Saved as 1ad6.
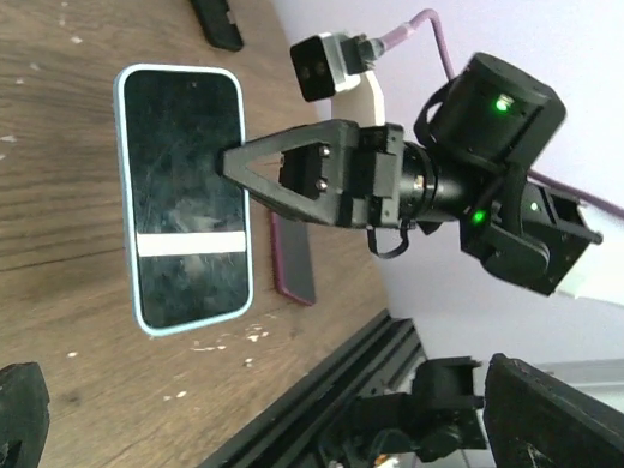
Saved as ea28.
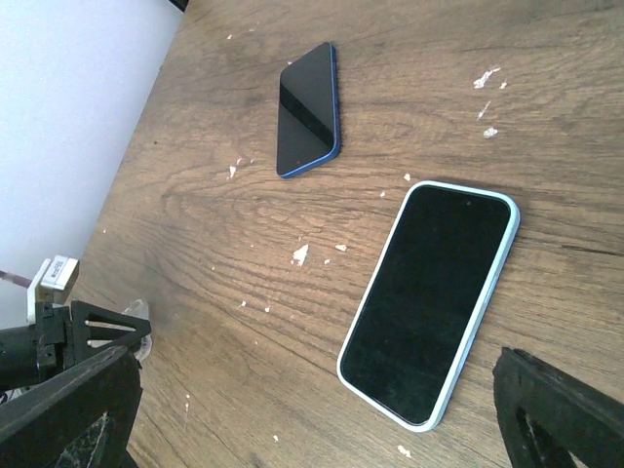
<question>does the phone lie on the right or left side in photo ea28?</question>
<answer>right</answer>
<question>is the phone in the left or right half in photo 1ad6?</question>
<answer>left</answer>
